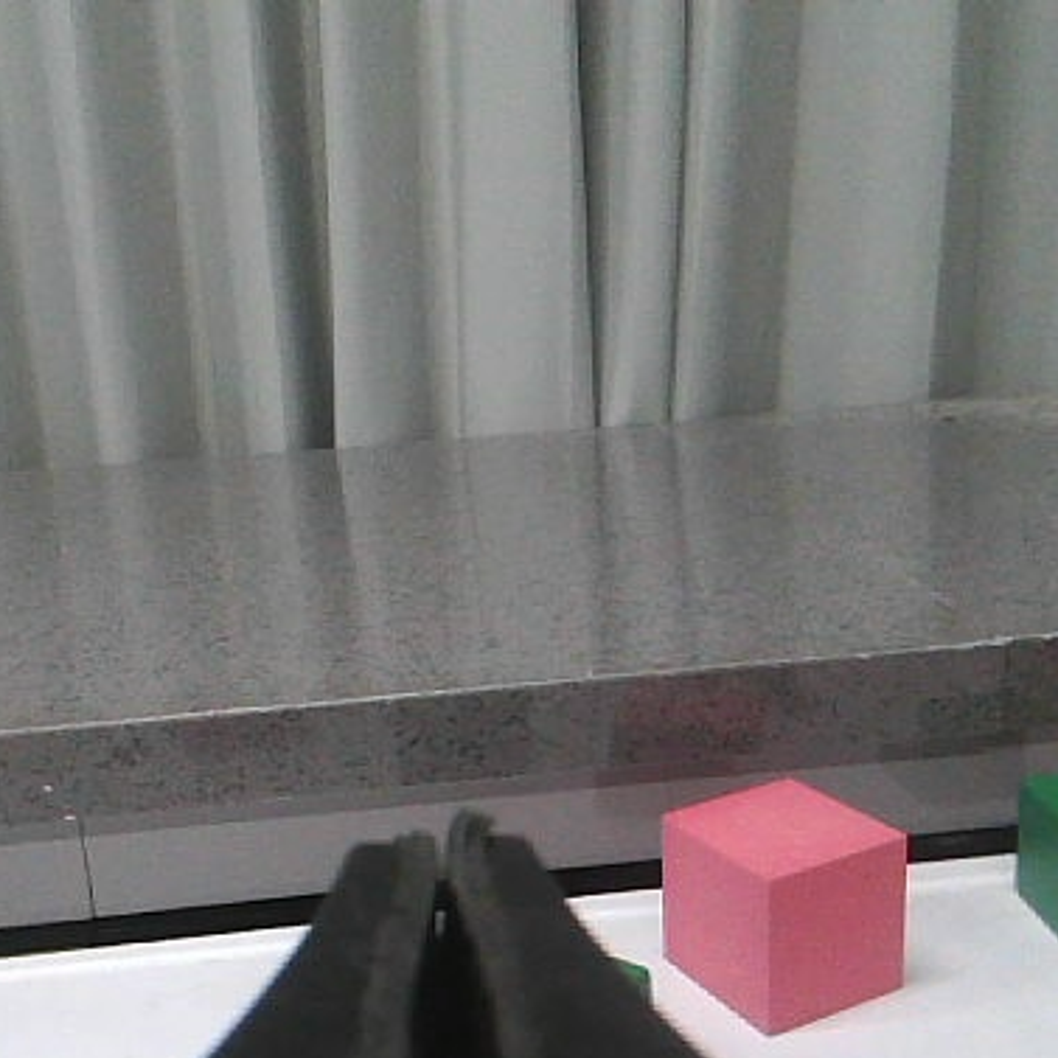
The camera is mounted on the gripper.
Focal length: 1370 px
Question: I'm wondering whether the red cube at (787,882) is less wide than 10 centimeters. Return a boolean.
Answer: True

